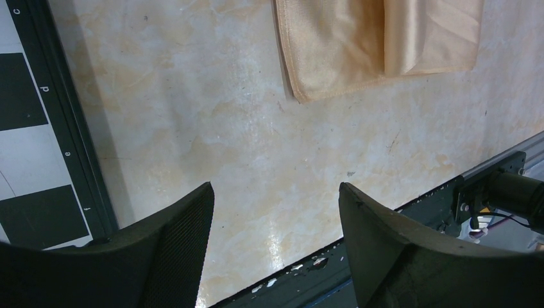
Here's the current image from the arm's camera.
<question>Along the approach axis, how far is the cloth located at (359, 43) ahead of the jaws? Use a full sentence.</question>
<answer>The cloth located at (359, 43) lies ahead of the gripper tips, along the gripper axis, by 16.0 cm.</answer>
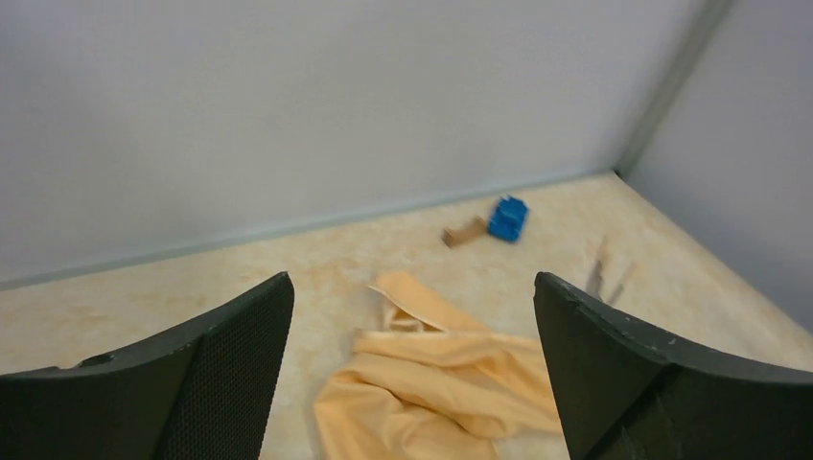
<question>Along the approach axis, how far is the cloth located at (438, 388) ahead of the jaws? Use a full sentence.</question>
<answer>The cloth located at (438, 388) lies ahead of the gripper tips, along the gripper axis, by 7.2 cm.</answer>
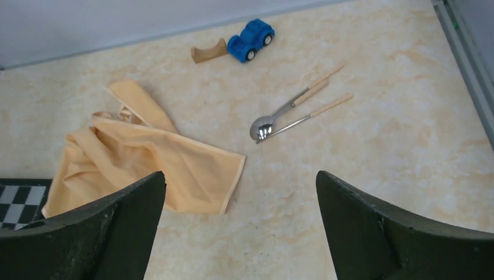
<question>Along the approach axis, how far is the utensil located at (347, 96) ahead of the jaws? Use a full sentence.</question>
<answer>The utensil located at (347, 96) lies ahead of the gripper tips, along the gripper axis, by 25.9 cm.</answer>
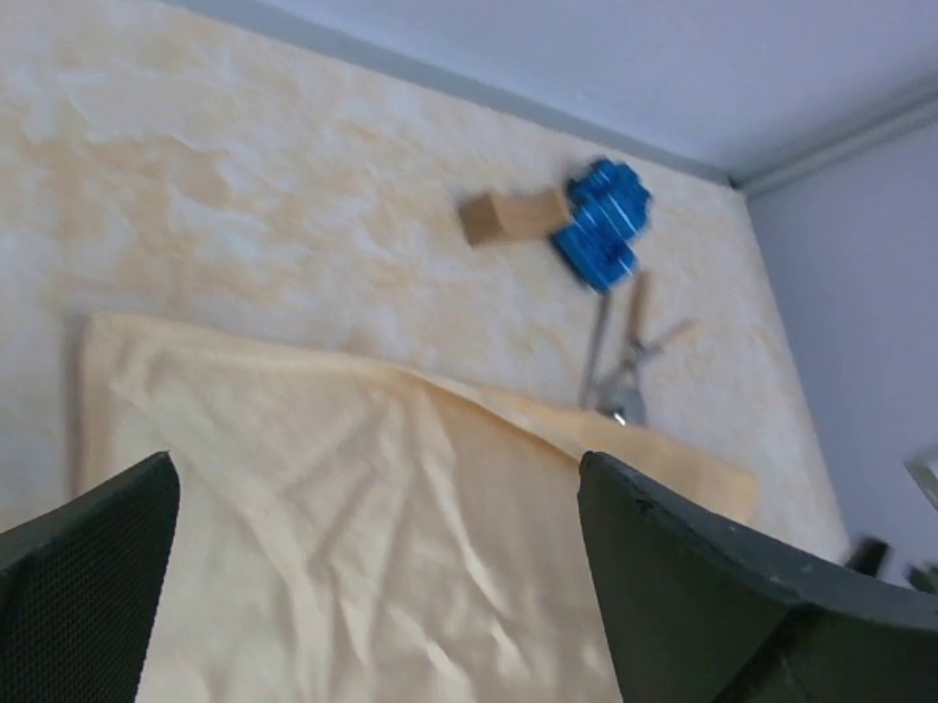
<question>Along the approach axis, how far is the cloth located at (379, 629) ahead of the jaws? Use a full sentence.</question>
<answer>The cloth located at (379, 629) lies ahead of the gripper tips, along the gripper axis, by 2.5 cm.</answer>
